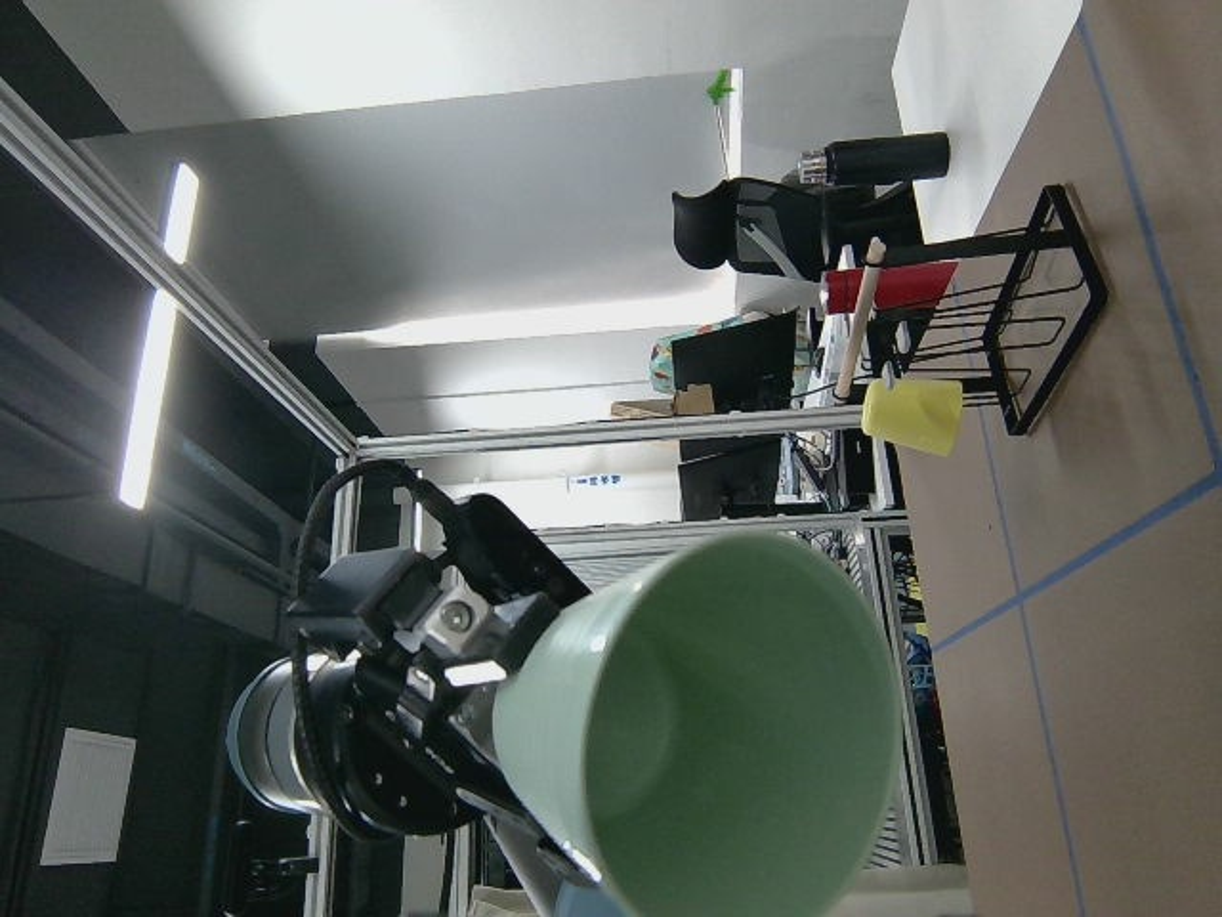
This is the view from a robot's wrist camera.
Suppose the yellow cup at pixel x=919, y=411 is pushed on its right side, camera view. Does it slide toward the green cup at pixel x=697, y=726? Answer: Yes.
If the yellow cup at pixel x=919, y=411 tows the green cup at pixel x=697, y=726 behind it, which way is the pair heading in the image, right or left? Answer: Right.
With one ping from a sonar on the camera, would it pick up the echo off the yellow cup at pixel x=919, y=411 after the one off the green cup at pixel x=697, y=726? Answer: Yes.
